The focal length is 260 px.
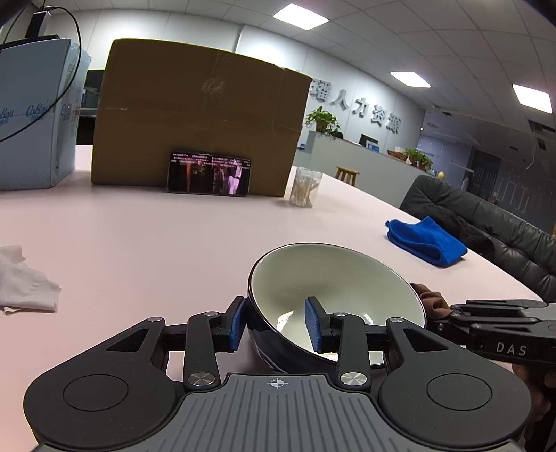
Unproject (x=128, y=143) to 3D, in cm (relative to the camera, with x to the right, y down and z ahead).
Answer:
(-27.8, -17.9, 39.6)

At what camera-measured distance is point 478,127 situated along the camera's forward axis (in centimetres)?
407.7

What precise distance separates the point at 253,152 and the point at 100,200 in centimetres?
31.4

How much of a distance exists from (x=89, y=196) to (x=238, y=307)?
389 millimetres

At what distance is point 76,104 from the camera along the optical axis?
0.363m

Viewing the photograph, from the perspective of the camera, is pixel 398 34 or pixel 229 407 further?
pixel 398 34

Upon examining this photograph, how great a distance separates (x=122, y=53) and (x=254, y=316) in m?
0.498

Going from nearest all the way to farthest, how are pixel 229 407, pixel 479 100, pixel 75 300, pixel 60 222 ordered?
pixel 229 407
pixel 75 300
pixel 60 222
pixel 479 100

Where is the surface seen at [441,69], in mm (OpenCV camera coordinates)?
(2453, -2583, 2715)

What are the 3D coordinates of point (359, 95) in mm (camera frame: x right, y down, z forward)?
(1631, -2921, 4489)

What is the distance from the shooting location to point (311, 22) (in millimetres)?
2652

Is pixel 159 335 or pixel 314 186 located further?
pixel 314 186

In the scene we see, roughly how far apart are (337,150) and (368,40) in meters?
1.908

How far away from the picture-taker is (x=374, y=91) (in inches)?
179.24

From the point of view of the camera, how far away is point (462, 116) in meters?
4.215

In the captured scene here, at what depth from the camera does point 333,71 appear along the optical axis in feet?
13.273

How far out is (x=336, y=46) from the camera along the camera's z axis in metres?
3.387

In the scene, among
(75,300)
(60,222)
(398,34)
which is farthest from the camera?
(398,34)

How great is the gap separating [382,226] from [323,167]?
266.1 centimetres

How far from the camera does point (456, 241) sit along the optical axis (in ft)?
1.719

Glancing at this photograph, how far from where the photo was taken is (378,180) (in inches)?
129.17

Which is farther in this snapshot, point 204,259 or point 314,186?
point 314,186

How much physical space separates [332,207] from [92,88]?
324.7cm
